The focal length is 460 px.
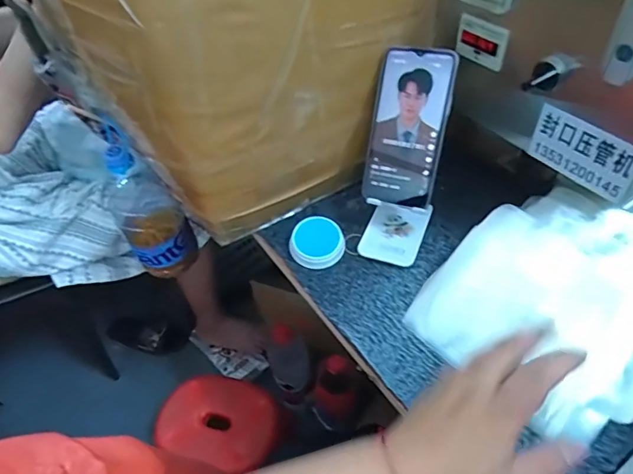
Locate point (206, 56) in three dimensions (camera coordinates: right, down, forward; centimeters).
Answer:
(-10.2, -16.8, 42.7)

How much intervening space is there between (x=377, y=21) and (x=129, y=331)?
3.252 ft

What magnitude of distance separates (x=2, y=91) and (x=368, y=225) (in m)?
0.564

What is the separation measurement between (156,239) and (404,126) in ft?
1.402

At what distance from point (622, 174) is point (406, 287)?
22.6cm

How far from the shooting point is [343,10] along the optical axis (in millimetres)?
436

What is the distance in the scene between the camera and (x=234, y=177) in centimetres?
50.4

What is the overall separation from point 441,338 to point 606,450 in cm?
15.6

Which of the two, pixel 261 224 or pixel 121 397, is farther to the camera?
pixel 121 397

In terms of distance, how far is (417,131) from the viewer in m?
0.484

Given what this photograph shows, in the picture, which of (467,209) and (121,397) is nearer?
(467,209)

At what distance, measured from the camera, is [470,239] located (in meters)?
0.478

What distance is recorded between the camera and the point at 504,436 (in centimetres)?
31.4

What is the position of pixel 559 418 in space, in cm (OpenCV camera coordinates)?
(21.3, 16.0, 40.3)

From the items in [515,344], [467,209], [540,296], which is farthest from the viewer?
[467,209]

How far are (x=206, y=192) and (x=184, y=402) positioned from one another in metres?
0.632

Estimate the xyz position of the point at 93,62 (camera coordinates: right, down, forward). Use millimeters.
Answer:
(-240, -187, 492)

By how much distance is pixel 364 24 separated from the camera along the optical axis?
457 millimetres

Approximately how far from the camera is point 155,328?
118.9 cm

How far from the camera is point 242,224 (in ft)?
1.808

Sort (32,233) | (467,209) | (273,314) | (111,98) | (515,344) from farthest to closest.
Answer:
(273,314), (32,233), (467,209), (111,98), (515,344)

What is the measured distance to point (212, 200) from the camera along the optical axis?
524 millimetres
